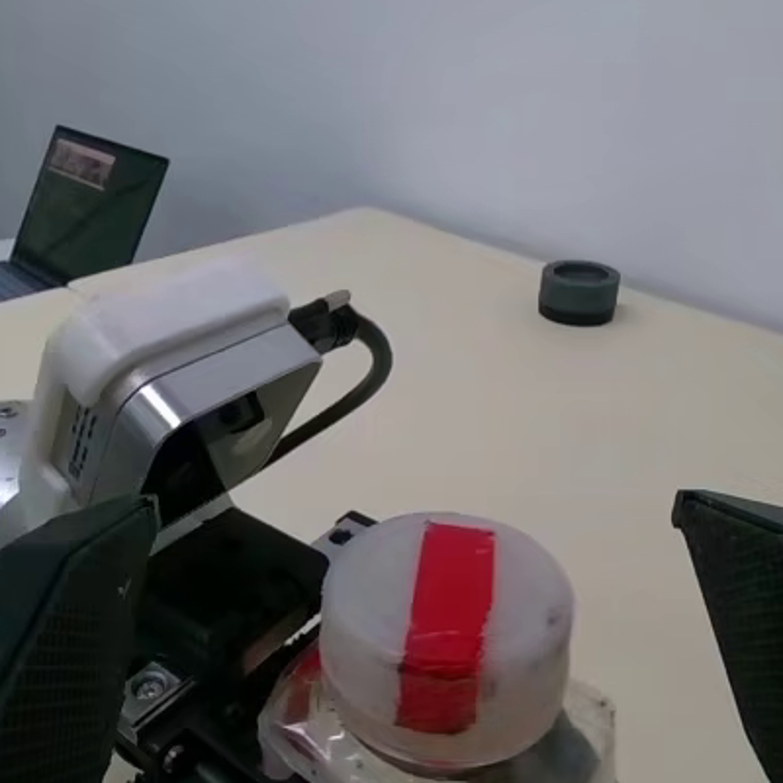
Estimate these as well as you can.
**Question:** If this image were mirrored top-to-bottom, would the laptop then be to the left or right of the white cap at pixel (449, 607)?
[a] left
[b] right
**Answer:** [a] left

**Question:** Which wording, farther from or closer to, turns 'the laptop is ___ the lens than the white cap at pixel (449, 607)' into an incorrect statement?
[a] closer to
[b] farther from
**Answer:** [a] closer to

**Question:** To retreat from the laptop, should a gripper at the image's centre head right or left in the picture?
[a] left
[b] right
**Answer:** [b] right

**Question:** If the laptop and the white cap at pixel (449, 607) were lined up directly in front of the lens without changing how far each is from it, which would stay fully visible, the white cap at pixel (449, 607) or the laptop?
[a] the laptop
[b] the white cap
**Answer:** [b] the white cap

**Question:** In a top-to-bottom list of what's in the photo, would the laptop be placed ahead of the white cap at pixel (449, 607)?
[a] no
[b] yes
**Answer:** [b] yes

